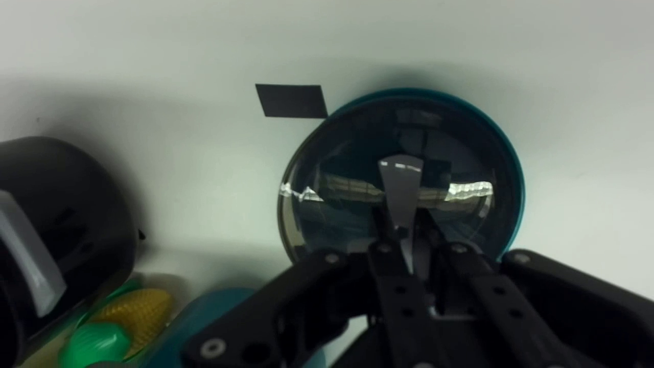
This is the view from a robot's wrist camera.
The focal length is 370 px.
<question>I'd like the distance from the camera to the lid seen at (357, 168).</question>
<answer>0.183 metres</answer>
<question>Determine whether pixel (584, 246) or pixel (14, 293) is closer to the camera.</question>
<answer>Pixel (14, 293)</answer>
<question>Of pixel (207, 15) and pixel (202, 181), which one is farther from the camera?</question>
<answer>Pixel (202, 181)</answer>
